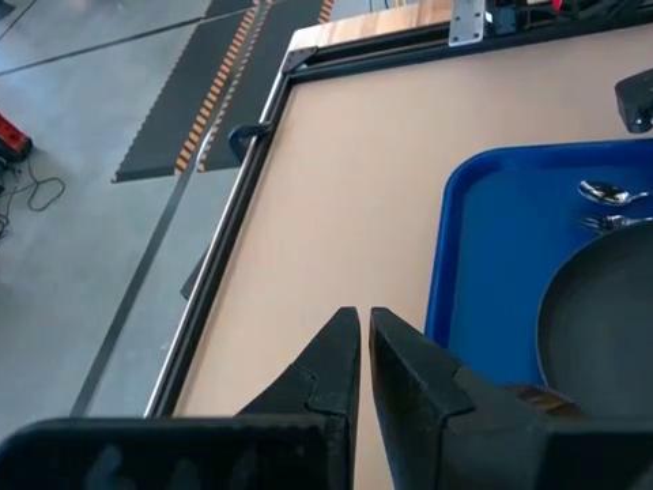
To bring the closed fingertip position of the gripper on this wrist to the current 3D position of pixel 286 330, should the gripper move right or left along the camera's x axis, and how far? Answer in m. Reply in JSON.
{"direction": "left", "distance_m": 0.061}

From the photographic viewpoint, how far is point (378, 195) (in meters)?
0.67

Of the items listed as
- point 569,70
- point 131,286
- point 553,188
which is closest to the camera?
point 553,188

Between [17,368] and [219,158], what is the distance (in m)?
1.18

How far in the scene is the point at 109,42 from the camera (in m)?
3.32

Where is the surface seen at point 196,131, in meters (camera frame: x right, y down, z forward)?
(-0.658, -0.574, 2.226)

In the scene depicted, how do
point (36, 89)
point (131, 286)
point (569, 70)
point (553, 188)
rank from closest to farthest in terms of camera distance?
point (553, 188), point (569, 70), point (131, 286), point (36, 89)

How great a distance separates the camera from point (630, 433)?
35 mm

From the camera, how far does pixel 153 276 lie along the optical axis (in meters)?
1.74

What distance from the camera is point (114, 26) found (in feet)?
11.40

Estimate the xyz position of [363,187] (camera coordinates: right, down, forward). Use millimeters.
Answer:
(58, -89, 686)

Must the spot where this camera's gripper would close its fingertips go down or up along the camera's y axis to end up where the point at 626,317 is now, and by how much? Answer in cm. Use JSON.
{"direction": "down", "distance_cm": 5.0}

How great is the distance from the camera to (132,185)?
2.14 m

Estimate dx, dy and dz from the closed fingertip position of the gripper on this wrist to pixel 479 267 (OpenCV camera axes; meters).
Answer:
(0.170, 0.006, 0.408)

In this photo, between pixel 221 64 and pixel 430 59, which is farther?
pixel 221 64

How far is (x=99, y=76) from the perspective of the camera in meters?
3.02

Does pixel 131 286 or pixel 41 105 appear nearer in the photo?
pixel 131 286

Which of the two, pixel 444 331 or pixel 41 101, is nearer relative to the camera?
pixel 444 331

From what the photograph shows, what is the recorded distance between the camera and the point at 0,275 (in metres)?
2.08

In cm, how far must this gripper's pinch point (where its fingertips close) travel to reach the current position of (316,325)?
45.8

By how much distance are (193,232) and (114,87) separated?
5.386ft

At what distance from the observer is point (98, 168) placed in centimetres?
233.8

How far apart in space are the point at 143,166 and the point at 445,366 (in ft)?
7.73

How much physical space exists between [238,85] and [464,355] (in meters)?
2.21

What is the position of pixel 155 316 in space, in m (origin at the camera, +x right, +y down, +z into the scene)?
(-0.630, 0.264, 1.614)

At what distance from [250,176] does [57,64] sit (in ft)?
11.60

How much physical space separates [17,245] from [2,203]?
1.567 feet
